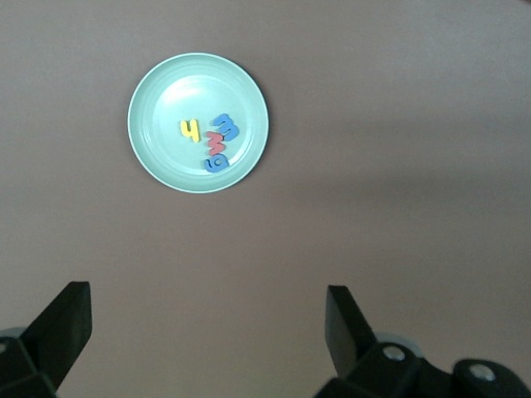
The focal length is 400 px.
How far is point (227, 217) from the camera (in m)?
0.615
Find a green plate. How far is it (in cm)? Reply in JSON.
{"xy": [159, 156], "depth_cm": 59.2}
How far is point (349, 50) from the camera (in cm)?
56.7
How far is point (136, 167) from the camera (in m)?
0.606
